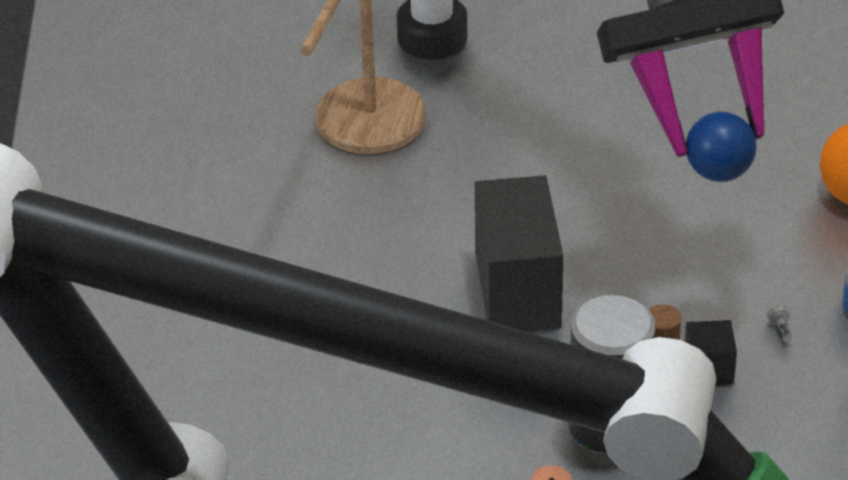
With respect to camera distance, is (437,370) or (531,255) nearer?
(437,370)

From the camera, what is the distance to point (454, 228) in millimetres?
2134

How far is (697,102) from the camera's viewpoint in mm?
2258

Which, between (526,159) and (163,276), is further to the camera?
(526,159)

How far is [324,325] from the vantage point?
1555 millimetres

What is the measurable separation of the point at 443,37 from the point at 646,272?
35.1 cm

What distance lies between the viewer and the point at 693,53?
7.590ft

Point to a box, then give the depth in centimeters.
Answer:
(519,253), 198.3 centimeters

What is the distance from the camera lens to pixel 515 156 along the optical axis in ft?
7.24

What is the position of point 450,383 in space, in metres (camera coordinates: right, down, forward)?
(0.018, 0.095, 1.579)

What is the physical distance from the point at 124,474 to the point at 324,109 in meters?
0.66

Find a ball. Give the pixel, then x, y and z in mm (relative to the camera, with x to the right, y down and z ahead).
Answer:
[721, 146], at (235, -74, 1887)

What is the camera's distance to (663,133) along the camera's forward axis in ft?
7.30

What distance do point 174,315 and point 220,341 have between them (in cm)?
5.3

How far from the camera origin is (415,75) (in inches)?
90.43

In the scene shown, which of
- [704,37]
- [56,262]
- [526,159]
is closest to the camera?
[56,262]

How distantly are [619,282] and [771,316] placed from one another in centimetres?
13.8

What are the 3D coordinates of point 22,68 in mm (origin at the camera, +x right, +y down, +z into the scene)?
(-643, -274, 3825)

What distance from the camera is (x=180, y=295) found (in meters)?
1.54
